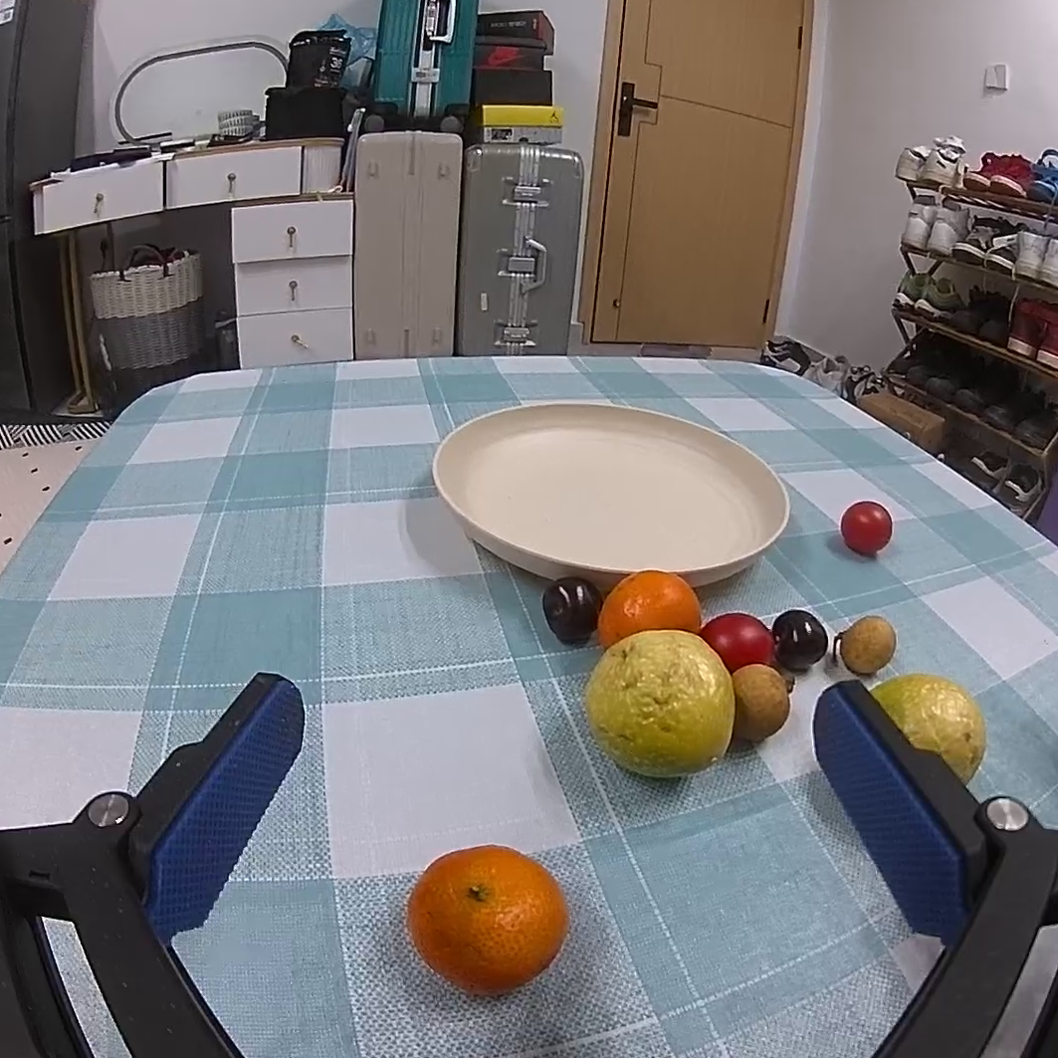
A grasp on the green-yellow fruit near (659, 698) requires a jaw opening of about 5.5 centimeters.
Between the dark fruit near (570, 603) and the cream plate, the lens is nearest to the dark fruit.
The straight-line distance between the green-yellow fruit near (659, 698) and the cream plate near (598, 492) is 23.4 centimeters.
Between the brown fruit near (758, 685) and the green-yellow fruit near (659, 698), the nearer to the camera turns out to be the green-yellow fruit.
